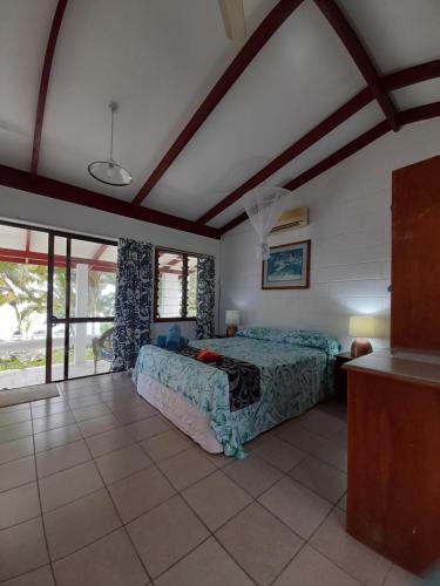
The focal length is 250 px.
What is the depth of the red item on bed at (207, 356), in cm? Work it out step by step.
Edges: (198, 353), (220, 360)
Physical size ≈ 23.5 cm
Size in pixels = √((220 - 198)² + (360 - 353)²) = 23 px
Depth = focal length × physical size / size in pixels = 250 × 23.5 / 23 = 255.4 cm
